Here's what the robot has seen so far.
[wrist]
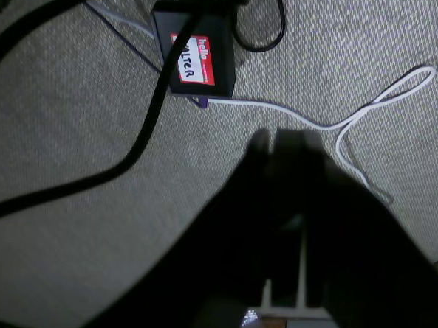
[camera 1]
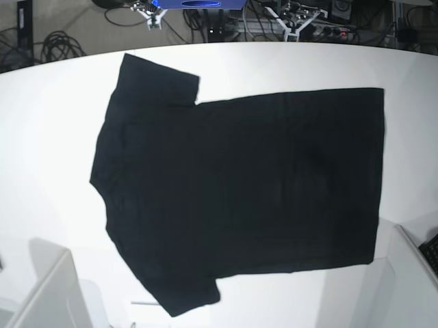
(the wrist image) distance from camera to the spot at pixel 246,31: 25.1 inches
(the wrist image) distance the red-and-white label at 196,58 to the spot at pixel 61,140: 15.7 inches
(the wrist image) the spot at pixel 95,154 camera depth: 35.0 inches
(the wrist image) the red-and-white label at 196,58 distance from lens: 23.6 inches
